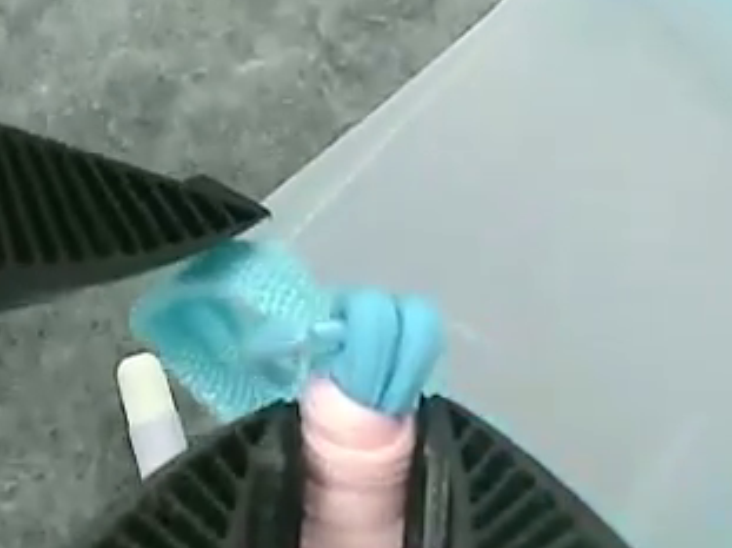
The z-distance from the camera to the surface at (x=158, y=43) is 0.28 meters.
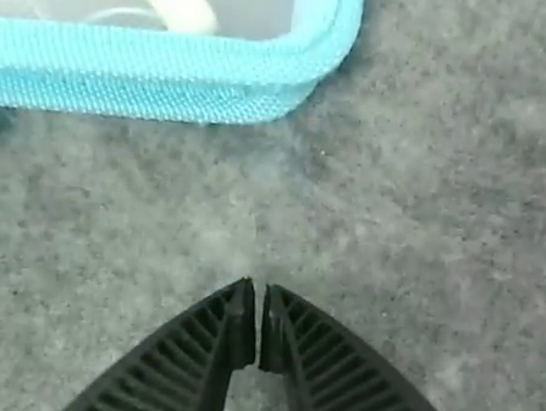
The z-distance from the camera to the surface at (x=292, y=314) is 0.12 meters.
